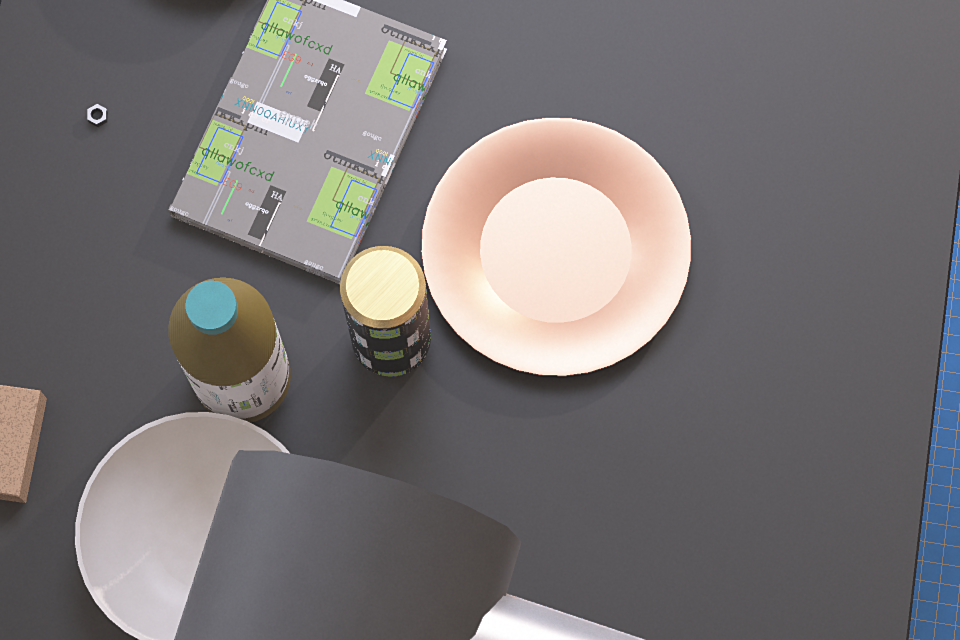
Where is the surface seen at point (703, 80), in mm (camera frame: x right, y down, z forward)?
(155, -166, 1594)

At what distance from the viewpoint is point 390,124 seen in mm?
1569

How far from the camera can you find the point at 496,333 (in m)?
1.535

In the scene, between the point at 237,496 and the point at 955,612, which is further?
the point at 955,612

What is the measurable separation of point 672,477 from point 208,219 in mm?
356

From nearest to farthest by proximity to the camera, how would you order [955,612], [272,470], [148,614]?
[272,470]
[148,614]
[955,612]

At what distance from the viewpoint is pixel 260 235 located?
1.548 meters

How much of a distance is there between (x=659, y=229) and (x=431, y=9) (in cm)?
22.7

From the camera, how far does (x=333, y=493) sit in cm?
77.6

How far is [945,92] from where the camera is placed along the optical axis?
1591 millimetres

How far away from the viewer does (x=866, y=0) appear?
1609 mm

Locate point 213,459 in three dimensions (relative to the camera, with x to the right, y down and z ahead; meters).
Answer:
(-0.176, 0.092, 1.513)

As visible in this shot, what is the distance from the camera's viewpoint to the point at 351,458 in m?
1.526

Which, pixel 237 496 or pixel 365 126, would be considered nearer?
pixel 237 496

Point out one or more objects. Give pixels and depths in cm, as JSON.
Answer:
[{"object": "can", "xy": [386, 310], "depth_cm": 141.3}, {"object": "bottle", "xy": [230, 348], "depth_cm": 139.4}]

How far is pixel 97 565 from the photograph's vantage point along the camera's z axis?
4.852ft

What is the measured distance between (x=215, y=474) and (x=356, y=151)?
0.786 ft

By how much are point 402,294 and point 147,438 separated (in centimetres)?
20.8
